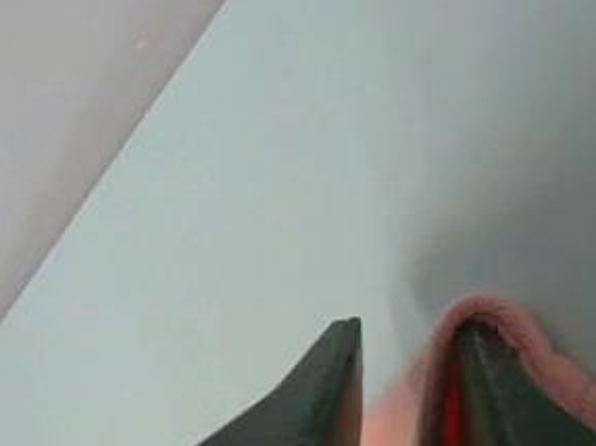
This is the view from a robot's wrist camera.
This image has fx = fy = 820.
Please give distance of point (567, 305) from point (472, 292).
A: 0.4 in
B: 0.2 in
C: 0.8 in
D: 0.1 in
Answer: C: 0.8 in
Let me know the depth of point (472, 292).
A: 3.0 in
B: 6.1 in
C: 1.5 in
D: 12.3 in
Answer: B: 6.1 in
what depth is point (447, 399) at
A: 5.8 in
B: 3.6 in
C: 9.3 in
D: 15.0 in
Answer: A: 5.8 in
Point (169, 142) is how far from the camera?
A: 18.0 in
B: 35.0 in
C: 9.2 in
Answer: C: 9.2 in
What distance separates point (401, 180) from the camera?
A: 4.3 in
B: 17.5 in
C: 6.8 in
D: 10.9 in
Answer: C: 6.8 in
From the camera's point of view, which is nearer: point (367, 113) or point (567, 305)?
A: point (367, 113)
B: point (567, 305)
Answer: B: point (567, 305)
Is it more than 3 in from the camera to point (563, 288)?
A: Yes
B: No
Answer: A: Yes
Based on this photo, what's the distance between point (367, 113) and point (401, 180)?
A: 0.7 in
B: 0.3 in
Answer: A: 0.7 in
